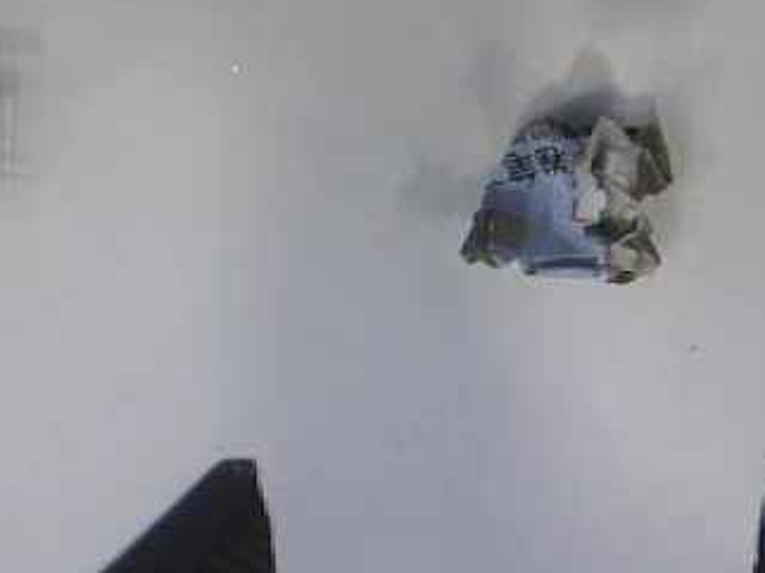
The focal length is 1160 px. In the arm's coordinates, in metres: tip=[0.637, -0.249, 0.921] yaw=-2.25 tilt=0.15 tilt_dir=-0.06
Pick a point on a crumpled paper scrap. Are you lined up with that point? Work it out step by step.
Crumpled paper scrap: at (568, 193)
Where the gripper would land: (546, 198)
Error right in the picture: about 0.004 m
Error up in the picture: about 0.001 m
Picture right, in the arm's axes = (cos(yaw), sin(yaw)) = (cos(-2.25), sin(-2.25)) = (-0.628, -0.778)
Picture up, in the arm's axes = (-sin(yaw), cos(yaw)) = (0.778, -0.628)
Move = error right * picture right + error up * picture up = 0.004 * (-0.628, -0.778) + 0.001 * (0.778, -0.628) = (-0.002, -0.004) m
Goal = tip + move = (0.637, -0.249) + (-0.002, -0.004) = (0.635, -0.253) m
Length of the move = sqrt((-0.002)^2 + (-0.004)^2) = 0.004 m
Lined up (within 0.02 m)? 0.004 < 0.02, so yes
